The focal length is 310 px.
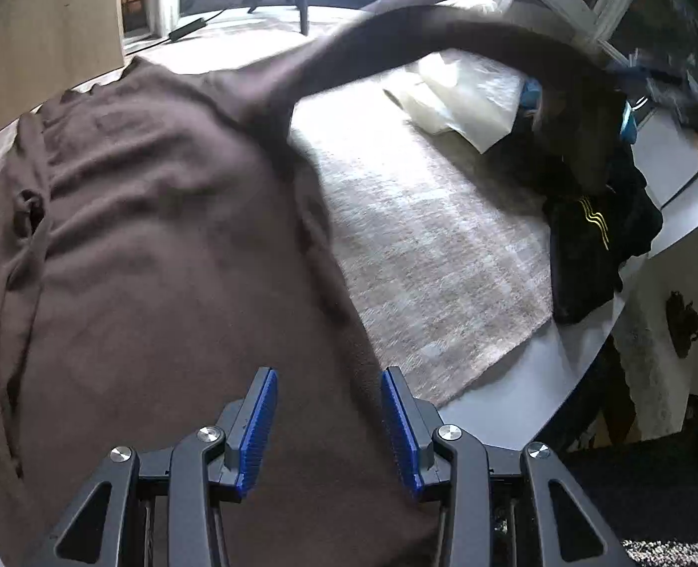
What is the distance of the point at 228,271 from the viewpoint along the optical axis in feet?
0.60

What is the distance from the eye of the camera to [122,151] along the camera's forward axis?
0.20 meters

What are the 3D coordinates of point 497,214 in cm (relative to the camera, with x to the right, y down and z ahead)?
(14.2, -6.6, 26.5)

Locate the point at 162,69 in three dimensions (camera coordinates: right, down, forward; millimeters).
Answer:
(-224, -269, 257)

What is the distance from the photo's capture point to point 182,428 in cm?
13.5

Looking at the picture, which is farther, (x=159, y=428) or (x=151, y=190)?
(x=151, y=190)

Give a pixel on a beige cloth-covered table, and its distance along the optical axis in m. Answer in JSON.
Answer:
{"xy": [435, 256], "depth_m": 0.226}

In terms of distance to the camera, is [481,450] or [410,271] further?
[410,271]

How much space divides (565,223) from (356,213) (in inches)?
8.62

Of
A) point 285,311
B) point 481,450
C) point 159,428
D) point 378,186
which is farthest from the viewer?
point 378,186

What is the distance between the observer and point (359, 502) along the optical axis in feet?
0.46

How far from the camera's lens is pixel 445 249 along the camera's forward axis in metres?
0.23

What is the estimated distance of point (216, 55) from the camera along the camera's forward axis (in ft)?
1.01

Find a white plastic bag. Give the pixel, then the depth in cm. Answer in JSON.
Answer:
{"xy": [464, 96], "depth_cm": 25.0}

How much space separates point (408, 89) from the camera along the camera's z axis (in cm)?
28.3

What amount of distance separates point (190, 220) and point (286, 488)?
18.0 centimetres

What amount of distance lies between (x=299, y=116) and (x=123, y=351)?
0.25 meters

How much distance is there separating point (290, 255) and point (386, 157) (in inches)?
5.38

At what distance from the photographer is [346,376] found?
0.17 metres
